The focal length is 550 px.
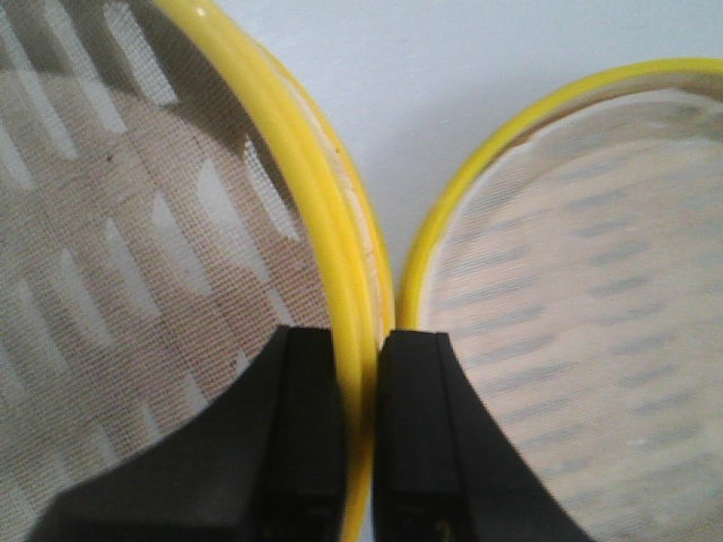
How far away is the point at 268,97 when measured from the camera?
104 millimetres

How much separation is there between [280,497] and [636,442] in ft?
0.738

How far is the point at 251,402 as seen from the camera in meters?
0.086

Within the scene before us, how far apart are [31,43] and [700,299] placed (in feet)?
0.906

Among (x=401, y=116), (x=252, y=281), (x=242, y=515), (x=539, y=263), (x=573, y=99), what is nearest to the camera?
(x=242, y=515)

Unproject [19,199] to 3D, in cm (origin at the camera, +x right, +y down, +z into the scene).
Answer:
(-10.2, -1.4, 16.7)

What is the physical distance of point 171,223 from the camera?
0.159 m

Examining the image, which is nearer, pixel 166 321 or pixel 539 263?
pixel 166 321

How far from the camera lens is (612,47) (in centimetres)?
29.6

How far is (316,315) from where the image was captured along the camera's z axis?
0.495ft

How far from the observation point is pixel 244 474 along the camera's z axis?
0.227 feet

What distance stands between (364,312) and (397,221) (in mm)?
187

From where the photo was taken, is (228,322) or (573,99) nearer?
(228,322)

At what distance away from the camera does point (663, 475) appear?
245 millimetres

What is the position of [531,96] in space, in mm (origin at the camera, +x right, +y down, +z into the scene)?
(89, -78, 291)

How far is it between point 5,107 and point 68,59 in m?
0.025

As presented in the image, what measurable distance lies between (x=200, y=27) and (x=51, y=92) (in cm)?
8.1

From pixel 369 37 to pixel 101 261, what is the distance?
0.196 metres

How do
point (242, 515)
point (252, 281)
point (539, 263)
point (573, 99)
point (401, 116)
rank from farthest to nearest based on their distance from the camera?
point (401, 116)
point (539, 263)
point (573, 99)
point (252, 281)
point (242, 515)

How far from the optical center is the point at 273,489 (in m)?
0.072

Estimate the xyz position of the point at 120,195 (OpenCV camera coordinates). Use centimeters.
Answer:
(-7.0, -1.5, 16.2)

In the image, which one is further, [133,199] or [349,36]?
[349,36]

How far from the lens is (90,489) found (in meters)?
0.064
